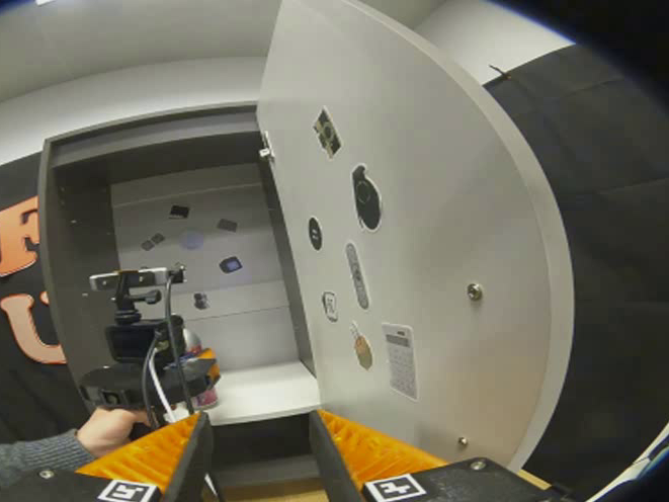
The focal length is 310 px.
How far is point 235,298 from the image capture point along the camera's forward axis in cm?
72.8

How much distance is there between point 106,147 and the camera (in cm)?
38.9

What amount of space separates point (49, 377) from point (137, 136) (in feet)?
3.041

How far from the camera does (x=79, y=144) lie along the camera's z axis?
36.1cm

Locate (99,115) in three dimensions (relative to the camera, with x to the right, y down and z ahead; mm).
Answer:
(-866, -723, 844)

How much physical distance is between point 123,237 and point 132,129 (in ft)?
1.154

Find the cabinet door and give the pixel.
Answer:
(424,223)

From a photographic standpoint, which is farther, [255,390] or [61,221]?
[255,390]

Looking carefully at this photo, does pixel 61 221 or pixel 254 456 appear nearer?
pixel 61 221

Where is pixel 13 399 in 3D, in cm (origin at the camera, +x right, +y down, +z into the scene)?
(-108.2, 53.0, 45.5)

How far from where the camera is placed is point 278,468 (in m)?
0.458

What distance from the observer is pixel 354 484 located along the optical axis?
71 millimetres

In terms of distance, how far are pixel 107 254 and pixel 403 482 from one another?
28.43 inches

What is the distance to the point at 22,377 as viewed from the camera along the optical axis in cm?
51.0

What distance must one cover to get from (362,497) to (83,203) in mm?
666

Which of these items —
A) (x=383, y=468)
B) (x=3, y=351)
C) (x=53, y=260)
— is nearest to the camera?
(x=383, y=468)

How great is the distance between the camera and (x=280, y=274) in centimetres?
78.3

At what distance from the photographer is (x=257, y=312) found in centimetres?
74.5
